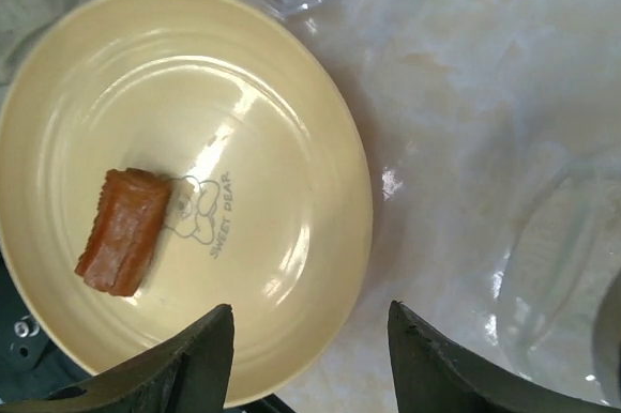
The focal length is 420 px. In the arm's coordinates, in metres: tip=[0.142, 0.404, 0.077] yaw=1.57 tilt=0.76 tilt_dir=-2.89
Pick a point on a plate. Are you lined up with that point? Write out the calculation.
Plate: pixel (190, 89)
Going straight down, the gripper lands at: (335, 287)
Error right in the image ~ -0.076 m
Error up in the image ~ 0.093 m
Image right, in the arm's axes = (cos(yaw), sin(yaw)) = (cos(1.57), sin(1.57)) = (0.001, 1.000)
Image up, in the arm's axes = (-sin(yaw), cos(yaw)) = (-1.000, 0.001)
Move = error right * image right + error up * image up = -0.076 * (0.001, 1.000) + 0.093 * (-1.000, 0.001) = (-0.093, -0.076) m
New position = tip + move = (0.142, 0.404) + (-0.093, -0.076) = (0.049, 0.328) m
Distance to move = sqrt((-0.093)**2 + (-0.076)**2) = 0.120 m
Lined up (within 0.02 m)? 0.120 >= 0.02, so no
